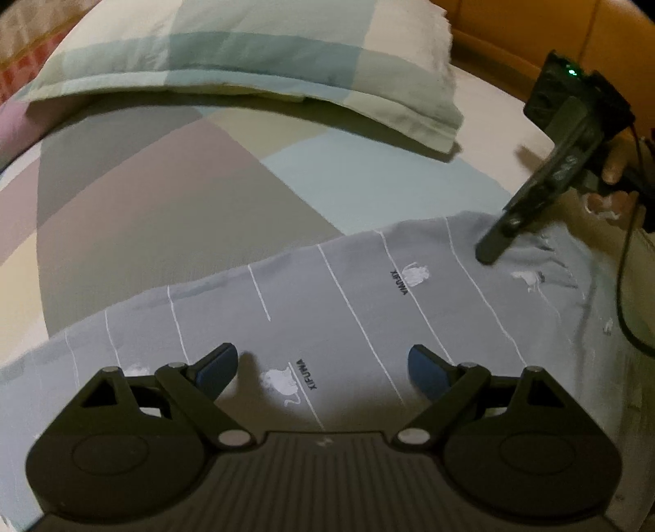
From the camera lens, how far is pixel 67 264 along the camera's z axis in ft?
0.672

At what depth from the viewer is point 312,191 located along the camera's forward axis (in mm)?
245

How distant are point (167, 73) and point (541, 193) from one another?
394 mm

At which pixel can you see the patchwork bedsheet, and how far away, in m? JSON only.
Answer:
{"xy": [135, 197], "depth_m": 0.243}

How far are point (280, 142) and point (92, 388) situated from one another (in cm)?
26.9

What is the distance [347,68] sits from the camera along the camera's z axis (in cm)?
24.1

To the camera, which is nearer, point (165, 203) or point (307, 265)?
point (307, 265)

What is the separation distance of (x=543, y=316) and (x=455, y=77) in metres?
0.434

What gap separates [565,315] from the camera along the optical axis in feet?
0.622

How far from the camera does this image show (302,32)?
0.230m

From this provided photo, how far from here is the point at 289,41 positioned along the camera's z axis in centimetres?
23.6

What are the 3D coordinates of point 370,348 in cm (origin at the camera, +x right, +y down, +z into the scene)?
(2.9, 4.6, 17.9)

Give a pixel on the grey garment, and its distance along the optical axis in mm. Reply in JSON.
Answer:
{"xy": [369, 311], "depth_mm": 192}

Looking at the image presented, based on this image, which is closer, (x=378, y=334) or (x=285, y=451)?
(x=285, y=451)

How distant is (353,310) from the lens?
192 mm

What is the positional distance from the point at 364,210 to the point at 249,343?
13.3 cm

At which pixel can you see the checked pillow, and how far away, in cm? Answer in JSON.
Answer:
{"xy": [254, 61], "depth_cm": 25.4}

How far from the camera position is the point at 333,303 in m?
0.194

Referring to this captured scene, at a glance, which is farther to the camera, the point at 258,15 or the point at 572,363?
the point at 258,15

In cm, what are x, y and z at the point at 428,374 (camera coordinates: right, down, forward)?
(4.5, 4.4, 12.1)
